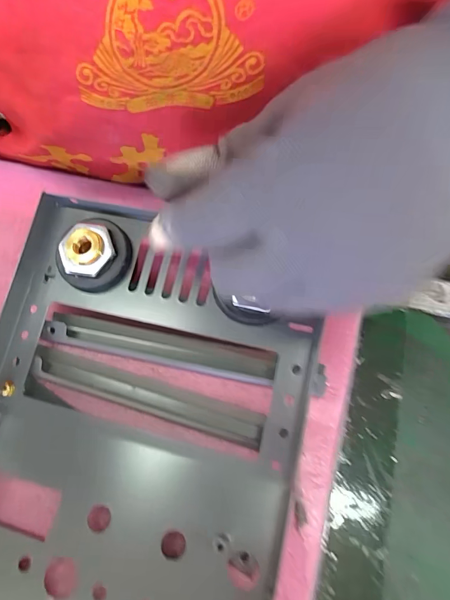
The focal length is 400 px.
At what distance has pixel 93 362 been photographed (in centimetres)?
20.9

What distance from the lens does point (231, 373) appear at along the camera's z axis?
8.14 inches

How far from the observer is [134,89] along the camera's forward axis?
176mm

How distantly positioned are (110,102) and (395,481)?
0.217m

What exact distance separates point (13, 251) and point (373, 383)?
0.219 m

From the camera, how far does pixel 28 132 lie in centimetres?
20.4

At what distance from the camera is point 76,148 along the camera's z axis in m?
0.210

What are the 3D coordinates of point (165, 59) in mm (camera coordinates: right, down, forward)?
(-25, -98, 165)

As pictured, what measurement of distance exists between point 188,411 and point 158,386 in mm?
21

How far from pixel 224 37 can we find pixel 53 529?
0.217 m

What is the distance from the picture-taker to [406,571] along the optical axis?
0.173 m

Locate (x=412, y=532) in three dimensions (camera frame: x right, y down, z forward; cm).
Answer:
(8.0, 10.1, 17.9)

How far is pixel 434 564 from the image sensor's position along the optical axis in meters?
0.174

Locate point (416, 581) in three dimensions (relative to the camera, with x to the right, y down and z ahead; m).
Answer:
(0.079, 0.118, 0.171)

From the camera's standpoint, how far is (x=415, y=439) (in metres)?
0.195

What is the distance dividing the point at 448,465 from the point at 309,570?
7.9 cm

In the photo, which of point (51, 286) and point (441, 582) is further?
point (51, 286)

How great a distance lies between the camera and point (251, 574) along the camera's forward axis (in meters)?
0.158

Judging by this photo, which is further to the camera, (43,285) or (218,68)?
(43,285)

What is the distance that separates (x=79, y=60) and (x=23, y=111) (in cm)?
4.5
